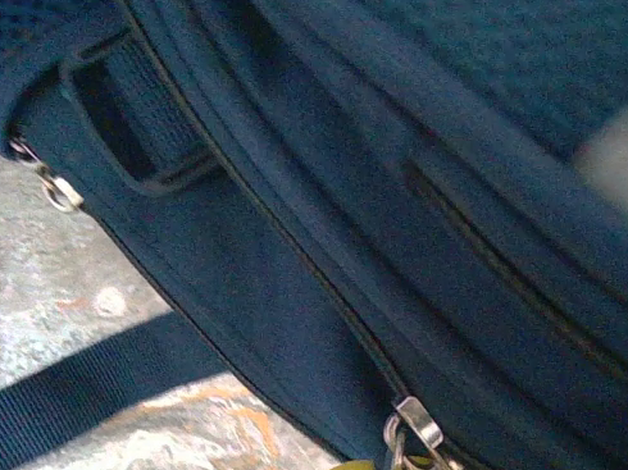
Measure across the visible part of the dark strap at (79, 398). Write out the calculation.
True size ≈ 2.4 cm
Opposite edges: (61, 360), (93, 426)
Apparent size = √((93 - 61)² + (426 - 360)²) = 73 px
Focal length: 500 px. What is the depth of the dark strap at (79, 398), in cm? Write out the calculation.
Distance from the camera = focal length · true size / apparent size = 500 · 2.4 / 73 = 16.4 cm
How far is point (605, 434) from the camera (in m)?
0.067
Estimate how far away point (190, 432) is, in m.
0.168
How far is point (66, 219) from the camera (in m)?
0.163
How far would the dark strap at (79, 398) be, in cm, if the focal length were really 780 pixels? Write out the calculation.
Distance from the camera = focal length · true size / apparent size = 780 · 2.4 / 73 = 25.6 cm
